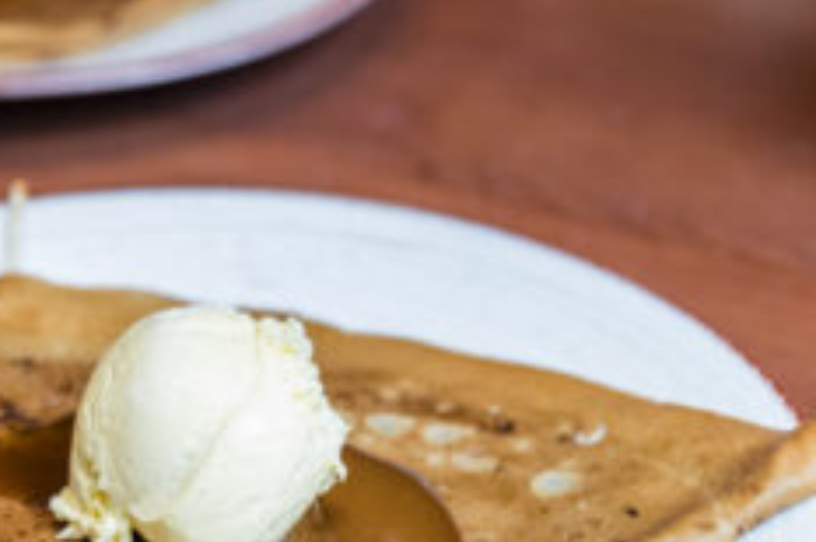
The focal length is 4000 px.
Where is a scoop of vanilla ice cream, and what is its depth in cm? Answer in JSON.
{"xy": [201, 438], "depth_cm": 85.4}
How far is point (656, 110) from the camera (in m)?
1.130
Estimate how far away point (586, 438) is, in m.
0.892
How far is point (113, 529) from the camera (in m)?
0.861
